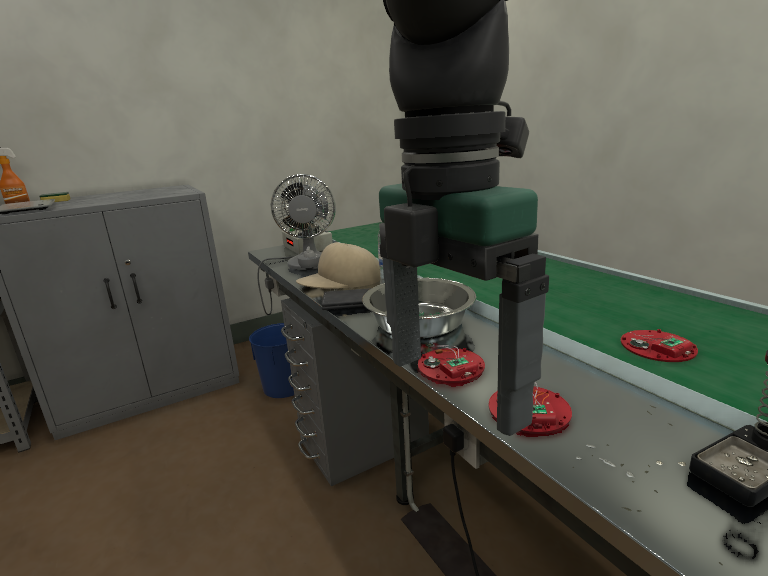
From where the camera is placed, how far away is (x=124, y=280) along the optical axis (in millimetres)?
1808

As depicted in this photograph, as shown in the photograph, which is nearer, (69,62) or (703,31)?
(703,31)

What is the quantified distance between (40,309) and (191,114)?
43.06 inches

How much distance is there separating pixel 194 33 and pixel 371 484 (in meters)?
2.093

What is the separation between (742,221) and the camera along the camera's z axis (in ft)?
4.527

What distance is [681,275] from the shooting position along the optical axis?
156.9 cm

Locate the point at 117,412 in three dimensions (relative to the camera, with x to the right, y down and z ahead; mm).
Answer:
(-1125, 526, 1925)

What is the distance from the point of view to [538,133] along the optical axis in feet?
6.401

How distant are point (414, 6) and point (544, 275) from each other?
167mm

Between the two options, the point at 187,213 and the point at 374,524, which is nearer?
the point at 374,524

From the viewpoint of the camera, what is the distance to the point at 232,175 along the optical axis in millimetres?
2351

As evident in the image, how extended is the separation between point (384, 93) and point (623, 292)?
2066mm

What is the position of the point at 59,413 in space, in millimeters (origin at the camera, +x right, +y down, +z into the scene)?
(-1291, 499, 1814)

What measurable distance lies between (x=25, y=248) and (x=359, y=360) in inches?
49.85

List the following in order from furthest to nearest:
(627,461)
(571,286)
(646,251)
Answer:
(646,251), (571,286), (627,461)

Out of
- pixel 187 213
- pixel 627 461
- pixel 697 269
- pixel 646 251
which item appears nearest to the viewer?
pixel 627 461

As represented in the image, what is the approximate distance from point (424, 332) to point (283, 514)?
2.974 ft

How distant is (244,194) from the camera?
2.406 m

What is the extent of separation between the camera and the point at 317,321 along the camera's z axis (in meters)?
1.356

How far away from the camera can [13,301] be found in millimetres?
1643

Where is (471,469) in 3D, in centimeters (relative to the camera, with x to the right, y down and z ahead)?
(29.7, 61.7, 154.9)

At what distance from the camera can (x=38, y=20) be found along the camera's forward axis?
1.824 metres

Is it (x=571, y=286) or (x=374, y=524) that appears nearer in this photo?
(x=571, y=286)
